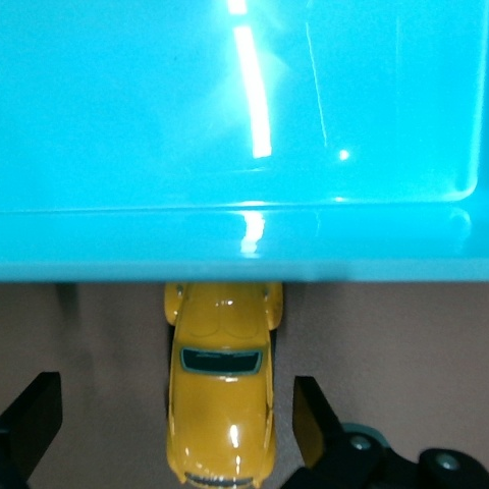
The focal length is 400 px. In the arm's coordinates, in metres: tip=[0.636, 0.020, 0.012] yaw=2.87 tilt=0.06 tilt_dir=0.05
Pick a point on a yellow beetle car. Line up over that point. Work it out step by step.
Yellow beetle car: at (221, 445)
Spot straight below the gripper: (178, 398)
Gap right in the image ≈ 0.018 m
Gap up in the image ≈ -0.009 m
Image right, in the arm's axes = (cos(yaw), sin(yaw)) = (cos(2.87), sin(2.87)) = (-0.963, 0.268)
Image up, in the arm's axes = (-sin(yaw), cos(yaw)) = (-0.268, -0.963)
Move = gap right × image right + gap up × image up = 0.018 × (-0.963, 0.268) + (-0.009) × (-0.268, -0.963) = (-0.015, 0.013) m
New position = tip + move = (0.636, 0.020) + (-0.015, 0.013) = (0.621, 0.033) m
Distance to move = √((-0.015)² + 0.013²) = 0.01985 m
Lined up already (within 0.02 m)? 0.01985 < 0.02, so yes
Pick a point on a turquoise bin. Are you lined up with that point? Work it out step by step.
Turquoise bin: at (69, 140)
Spot straight below the gripper: (178, 398)
Gap right in the image ≈ -0.047 m
Gap up in the image ≈ 0.108 m
Image right, in the arm's axes = (cos(yaw), sin(yaw)) = (cos(2.87), sin(2.87)) = (-0.963, 0.268)
Image up, in the arm's axes = (-sin(yaw), cos(yaw)) = (-0.268, -0.963)
Move = gap right × image right + gap up × image up = -0.047 × (-0.963, 0.268) + 0.108 × (-0.268, -0.963) = (0.016, -0.117) m
New position = tip + move = (0.636, 0.020) + (0.016, -0.117) = (0.652, -0.097) m
Distance to move = √(0.016² + (-0.117)²) = 0.118 m
Lined up (within 0.02 m)? 0.118 ≥ 0.02, so no
